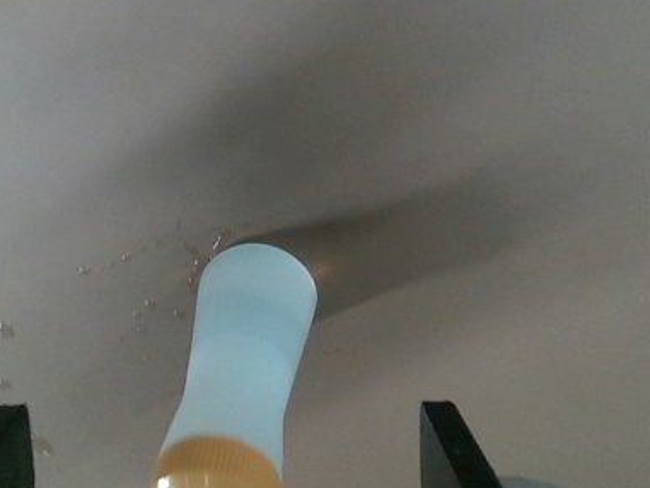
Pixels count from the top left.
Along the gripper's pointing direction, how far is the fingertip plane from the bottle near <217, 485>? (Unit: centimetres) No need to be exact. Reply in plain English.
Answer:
Along the gripper's pointing direction, the bottle near <217, 485> lies ahead of the fingertips by 8 centimetres.
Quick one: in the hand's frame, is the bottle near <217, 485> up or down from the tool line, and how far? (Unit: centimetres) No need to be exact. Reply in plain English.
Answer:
The up/down offset of the bottle near <217, 485> from the tool axis, in the end effector's frame, is 7 centimetres down.
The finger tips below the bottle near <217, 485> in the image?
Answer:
No.
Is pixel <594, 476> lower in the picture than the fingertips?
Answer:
Yes.
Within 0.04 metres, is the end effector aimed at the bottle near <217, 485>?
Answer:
no
